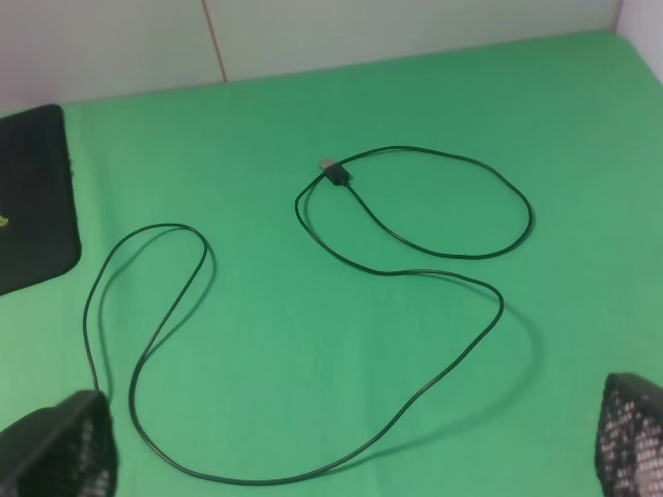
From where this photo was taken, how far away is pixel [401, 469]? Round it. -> Depth: 0.35 meters.
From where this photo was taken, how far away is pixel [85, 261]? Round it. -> Depth: 0.50 meters.
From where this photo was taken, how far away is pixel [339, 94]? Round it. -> Depth: 0.61 meters.
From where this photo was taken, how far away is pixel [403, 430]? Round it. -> Depth: 0.37 meters.
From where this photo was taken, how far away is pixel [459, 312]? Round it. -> Depth: 0.42 meters.
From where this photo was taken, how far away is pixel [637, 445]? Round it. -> Depth: 0.11 meters.
